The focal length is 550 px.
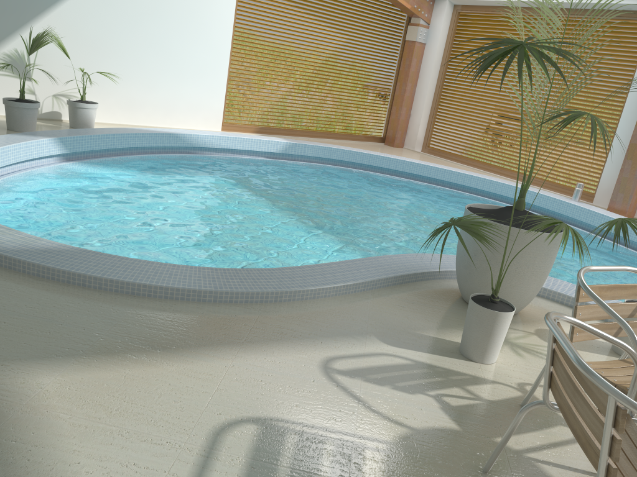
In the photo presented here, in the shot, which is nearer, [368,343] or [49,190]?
[368,343]

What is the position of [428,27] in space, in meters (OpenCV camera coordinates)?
(2.27, -4.34, 11.34)

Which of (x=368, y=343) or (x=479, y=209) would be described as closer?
(x=368, y=343)

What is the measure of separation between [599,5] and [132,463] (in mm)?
9658

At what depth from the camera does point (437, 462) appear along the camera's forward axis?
2169mm

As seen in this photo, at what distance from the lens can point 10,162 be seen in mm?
5790

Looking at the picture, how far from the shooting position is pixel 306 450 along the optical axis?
6.91ft

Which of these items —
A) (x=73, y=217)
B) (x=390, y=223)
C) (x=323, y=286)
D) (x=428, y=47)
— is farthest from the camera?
(x=428, y=47)

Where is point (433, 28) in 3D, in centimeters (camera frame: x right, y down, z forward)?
(234, -429, 1127)

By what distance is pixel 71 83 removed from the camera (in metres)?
7.97

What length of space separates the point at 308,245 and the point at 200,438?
3350mm

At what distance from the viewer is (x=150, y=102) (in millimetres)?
8749

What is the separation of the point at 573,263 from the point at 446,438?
471 centimetres

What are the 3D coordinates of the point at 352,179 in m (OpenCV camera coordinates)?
(0.55, -0.95, 8.93)

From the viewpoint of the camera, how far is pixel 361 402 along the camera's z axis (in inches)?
97.5

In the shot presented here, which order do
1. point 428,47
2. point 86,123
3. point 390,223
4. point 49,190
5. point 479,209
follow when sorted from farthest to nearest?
point 428,47, point 86,123, point 390,223, point 49,190, point 479,209

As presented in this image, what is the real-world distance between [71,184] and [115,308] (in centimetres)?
353

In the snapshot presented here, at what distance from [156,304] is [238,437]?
1179 millimetres

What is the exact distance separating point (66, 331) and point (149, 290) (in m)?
0.56

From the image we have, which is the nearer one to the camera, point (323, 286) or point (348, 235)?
point (323, 286)

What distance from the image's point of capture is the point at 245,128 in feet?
33.2

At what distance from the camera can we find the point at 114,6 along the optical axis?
314 inches

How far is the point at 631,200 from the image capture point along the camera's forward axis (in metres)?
8.19
